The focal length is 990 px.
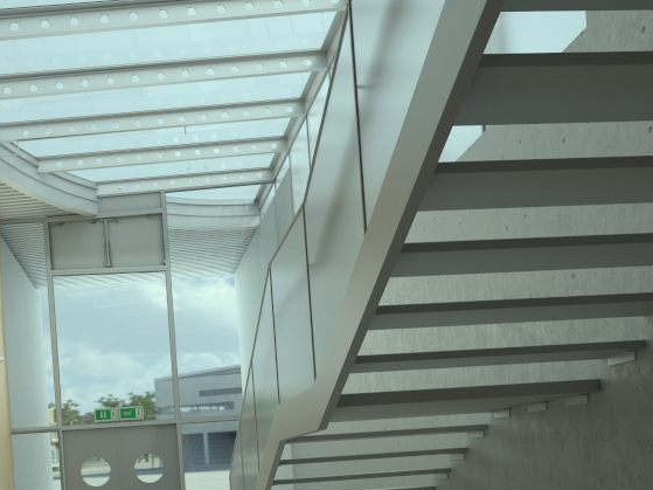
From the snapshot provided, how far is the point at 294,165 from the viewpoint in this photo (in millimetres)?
15677

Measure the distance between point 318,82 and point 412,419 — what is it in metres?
5.69

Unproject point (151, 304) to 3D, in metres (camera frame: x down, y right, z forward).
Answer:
(1.00, -2.98, 16.96)

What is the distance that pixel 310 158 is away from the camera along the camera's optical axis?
1438 centimetres

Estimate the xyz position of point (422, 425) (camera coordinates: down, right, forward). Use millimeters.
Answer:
(1613, 873, 8915)

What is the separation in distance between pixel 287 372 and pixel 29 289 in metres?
11.3

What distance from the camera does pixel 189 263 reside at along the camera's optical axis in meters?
17.2

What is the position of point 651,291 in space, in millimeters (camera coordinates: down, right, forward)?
(242, 1582, 5008)

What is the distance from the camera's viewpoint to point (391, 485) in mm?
10026

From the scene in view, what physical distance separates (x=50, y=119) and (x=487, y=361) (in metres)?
10.0

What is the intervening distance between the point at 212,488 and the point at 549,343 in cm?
1130

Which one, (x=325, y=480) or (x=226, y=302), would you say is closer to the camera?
(x=325, y=480)

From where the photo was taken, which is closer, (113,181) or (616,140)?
(616,140)

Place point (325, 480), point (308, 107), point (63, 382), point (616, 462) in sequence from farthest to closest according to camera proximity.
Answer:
point (63, 382)
point (308, 107)
point (325, 480)
point (616, 462)

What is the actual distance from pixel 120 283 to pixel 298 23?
6607mm

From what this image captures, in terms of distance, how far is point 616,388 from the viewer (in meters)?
5.32

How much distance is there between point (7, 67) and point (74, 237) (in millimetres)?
5518

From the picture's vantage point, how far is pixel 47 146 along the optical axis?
49.0ft

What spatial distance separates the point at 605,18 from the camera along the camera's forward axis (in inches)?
220

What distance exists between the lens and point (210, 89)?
13.6m

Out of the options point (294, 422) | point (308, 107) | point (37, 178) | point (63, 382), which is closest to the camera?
point (294, 422)

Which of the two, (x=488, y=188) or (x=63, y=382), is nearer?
(x=488, y=188)

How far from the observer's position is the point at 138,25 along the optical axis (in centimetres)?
1076
